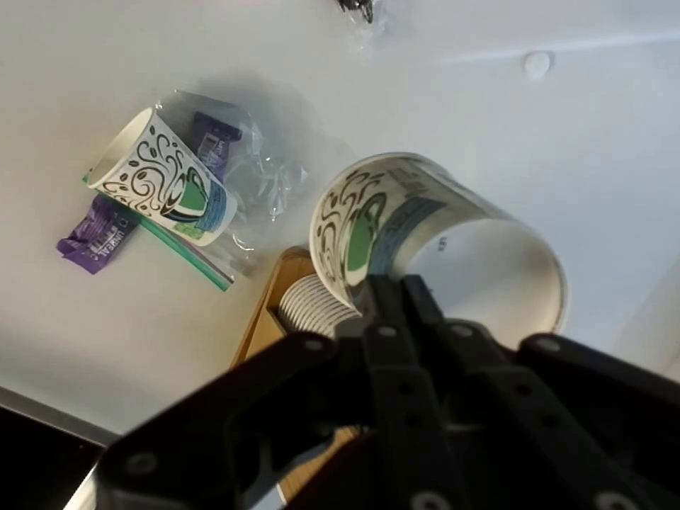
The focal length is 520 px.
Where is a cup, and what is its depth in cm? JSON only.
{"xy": [151, 174], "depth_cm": 43.2}
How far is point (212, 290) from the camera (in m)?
0.562
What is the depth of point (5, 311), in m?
0.503
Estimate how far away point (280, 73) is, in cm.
52.2
